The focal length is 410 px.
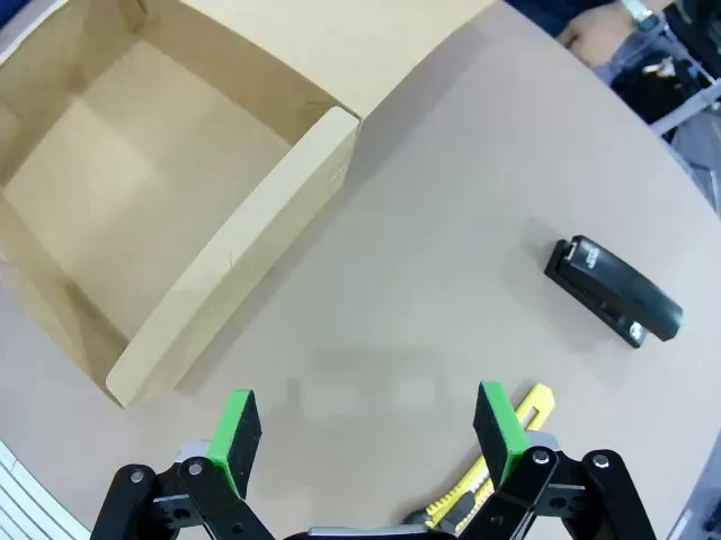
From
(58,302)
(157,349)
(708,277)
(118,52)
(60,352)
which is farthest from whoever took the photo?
(708,277)

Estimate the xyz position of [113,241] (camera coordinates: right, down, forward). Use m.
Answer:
(-0.171, -0.026, 0.246)

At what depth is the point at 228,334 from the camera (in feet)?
0.821

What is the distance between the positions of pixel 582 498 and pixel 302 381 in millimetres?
190

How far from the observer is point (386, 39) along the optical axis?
20.5cm

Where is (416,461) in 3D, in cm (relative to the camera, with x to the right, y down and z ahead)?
(3.7, 12.3, 25.6)

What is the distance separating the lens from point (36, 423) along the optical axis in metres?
0.218

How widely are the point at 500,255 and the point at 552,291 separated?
5.2 cm

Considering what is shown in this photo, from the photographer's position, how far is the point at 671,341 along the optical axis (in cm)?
30.5

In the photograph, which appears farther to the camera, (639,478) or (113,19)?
(639,478)

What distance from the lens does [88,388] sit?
0.231 metres

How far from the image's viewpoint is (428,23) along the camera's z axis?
213 mm

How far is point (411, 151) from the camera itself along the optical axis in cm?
28.9

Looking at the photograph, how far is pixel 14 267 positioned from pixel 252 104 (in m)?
0.190

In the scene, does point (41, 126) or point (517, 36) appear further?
point (517, 36)

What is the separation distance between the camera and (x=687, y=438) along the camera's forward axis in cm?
29.5

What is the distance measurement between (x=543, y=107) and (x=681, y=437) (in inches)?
13.63

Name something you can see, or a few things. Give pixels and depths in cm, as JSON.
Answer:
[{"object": "knife", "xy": [539, 403], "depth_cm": 26.6}]
